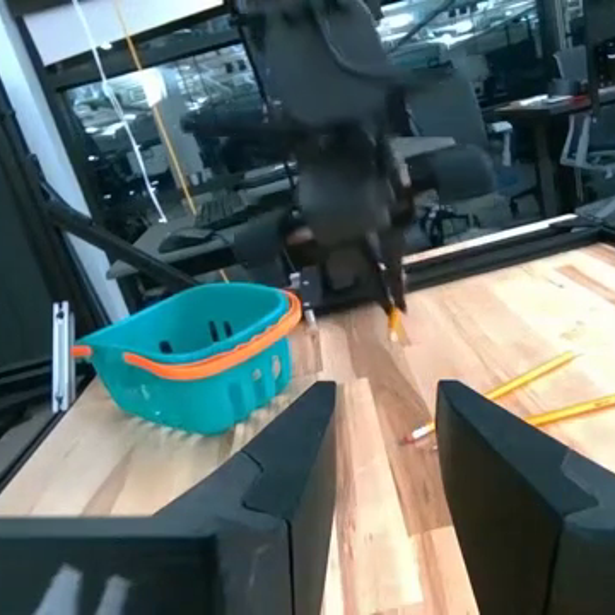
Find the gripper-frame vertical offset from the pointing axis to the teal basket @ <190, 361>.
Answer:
Down by 15.0 cm
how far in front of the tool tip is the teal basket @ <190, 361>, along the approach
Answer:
About 32.6 cm
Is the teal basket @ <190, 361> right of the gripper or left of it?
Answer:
Left
